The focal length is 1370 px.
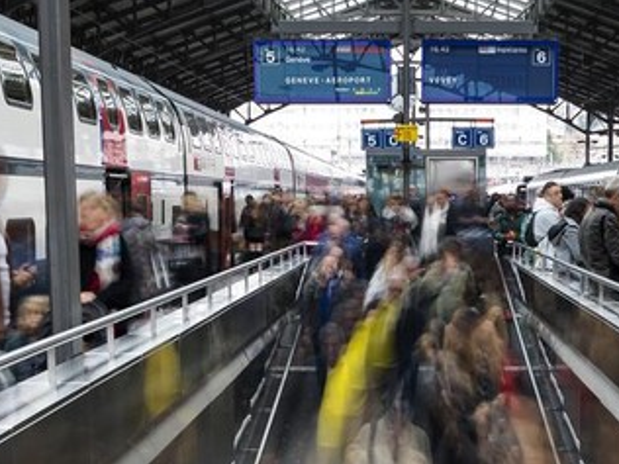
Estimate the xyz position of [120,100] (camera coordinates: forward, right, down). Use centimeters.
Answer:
(1916, -257, -178)

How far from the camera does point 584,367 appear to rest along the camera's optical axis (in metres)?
10.9

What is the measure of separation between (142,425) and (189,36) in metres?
42.4

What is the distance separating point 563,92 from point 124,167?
49.3 m

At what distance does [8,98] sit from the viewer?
46.3 ft

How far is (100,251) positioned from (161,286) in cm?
90

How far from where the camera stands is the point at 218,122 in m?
28.5

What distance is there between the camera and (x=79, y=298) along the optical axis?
27.1 ft

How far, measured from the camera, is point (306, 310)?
1188 cm

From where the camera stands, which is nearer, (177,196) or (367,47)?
(177,196)

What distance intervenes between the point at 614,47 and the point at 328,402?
43442mm

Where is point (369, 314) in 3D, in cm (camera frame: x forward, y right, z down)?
(828, 36, 50)

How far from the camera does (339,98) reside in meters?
31.6

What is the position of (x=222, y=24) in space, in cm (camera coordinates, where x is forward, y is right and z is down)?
(4953, -304, -730)

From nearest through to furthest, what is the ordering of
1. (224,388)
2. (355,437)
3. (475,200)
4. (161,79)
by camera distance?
(355,437)
(224,388)
(475,200)
(161,79)

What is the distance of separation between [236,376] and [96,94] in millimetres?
6244

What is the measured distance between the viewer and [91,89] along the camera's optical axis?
17390 millimetres

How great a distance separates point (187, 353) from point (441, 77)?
837 inches

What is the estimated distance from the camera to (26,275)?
9.80 m

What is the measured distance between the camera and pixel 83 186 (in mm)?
16591

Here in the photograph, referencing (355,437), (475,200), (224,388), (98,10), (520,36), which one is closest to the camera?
(355,437)

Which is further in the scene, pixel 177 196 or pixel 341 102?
pixel 341 102

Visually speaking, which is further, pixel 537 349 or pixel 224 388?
pixel 537 349
